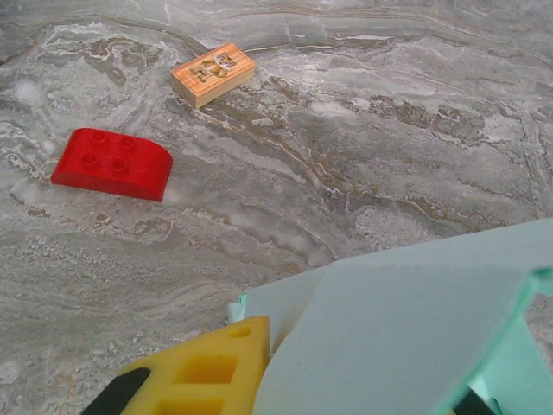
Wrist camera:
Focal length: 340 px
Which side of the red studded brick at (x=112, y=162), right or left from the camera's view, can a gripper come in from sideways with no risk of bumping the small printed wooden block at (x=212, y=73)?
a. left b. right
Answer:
a
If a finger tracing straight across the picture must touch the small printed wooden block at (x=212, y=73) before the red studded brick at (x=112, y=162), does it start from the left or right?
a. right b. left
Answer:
a
